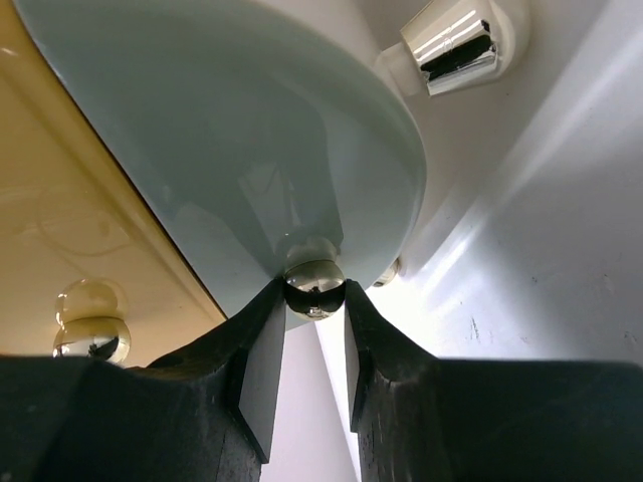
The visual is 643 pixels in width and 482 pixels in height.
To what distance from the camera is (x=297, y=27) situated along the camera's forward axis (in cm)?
6.5

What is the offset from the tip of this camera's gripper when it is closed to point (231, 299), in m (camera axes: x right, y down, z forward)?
(-0.031, 0.004, -0.001)

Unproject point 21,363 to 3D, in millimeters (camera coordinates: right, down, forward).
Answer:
(-27, 11, 34)

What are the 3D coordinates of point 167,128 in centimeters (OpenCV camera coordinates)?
(-3.0, -2.0, 7.3)

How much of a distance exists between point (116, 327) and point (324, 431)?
891mm

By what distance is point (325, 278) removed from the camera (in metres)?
0.136

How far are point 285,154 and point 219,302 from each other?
0.081 metres

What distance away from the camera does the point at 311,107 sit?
0.255 ft

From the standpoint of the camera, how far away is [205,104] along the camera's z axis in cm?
7.0

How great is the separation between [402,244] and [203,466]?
10.1 cm

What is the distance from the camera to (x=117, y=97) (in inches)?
2.57

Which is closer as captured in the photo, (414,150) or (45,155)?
(45,155)

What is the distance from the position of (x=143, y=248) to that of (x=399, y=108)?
0.075 m

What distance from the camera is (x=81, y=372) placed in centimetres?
3.3

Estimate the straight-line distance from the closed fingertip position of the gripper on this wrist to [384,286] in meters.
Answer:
0.125

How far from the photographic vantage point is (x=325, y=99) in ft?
0.252

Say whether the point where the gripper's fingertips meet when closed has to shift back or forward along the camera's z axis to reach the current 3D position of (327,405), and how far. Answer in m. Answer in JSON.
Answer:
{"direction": "forward", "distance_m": 0.791}

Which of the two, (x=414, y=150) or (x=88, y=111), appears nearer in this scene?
(x=88, y=111)

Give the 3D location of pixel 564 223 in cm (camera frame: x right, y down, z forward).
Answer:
(5.7, -0.4, 9.6)

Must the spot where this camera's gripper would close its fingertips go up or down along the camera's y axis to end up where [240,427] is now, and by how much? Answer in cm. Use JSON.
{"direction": "down", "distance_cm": 1.7}

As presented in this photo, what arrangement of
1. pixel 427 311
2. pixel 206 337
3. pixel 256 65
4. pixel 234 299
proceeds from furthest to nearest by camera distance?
1. pixel 427 311
2. pixel 234 299
3. pixel 206 337
4. pixel 256 65

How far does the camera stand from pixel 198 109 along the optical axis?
0.071 m

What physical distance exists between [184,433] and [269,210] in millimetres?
61

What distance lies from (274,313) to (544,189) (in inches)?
3.16

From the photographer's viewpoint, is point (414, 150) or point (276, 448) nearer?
point (414, 150)

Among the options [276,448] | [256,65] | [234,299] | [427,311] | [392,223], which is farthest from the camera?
[276,448]

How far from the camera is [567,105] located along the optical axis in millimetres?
87
